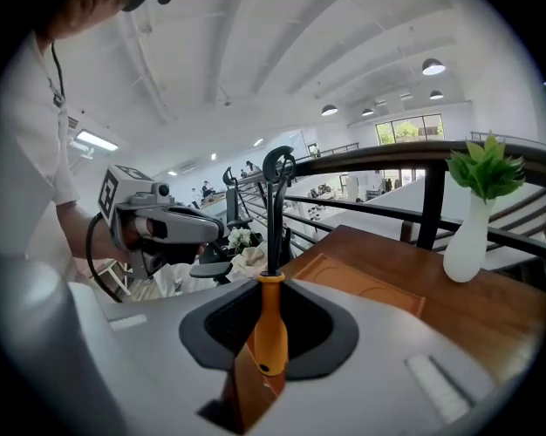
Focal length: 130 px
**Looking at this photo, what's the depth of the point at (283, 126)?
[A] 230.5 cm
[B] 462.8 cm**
B

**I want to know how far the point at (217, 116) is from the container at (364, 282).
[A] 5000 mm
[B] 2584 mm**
A

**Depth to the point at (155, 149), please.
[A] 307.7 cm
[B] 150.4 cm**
A

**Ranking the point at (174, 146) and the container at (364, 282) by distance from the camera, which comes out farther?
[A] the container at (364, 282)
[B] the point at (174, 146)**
B

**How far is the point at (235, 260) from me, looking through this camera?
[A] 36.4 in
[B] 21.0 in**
A

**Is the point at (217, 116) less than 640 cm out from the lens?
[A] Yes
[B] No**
A

